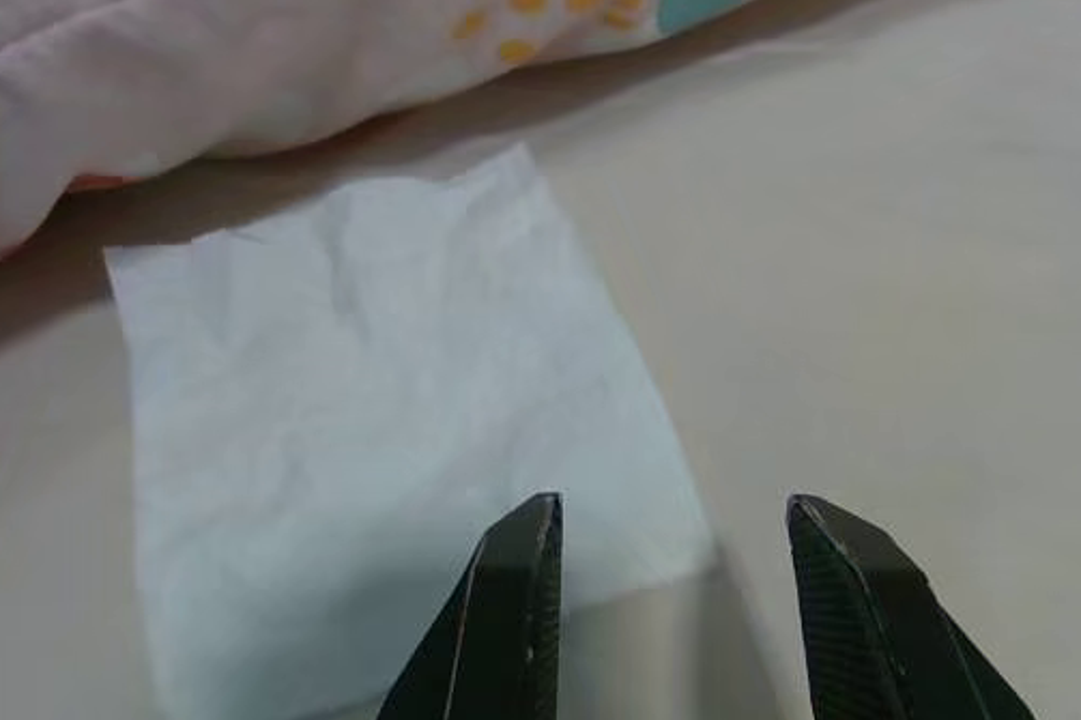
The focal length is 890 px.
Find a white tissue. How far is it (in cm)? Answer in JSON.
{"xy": [372, 364], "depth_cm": 17.2}
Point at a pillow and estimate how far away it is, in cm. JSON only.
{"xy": [104, 41], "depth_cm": 13.8}
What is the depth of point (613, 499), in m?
0.159
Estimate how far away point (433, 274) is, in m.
0.185
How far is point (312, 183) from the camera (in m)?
0.198
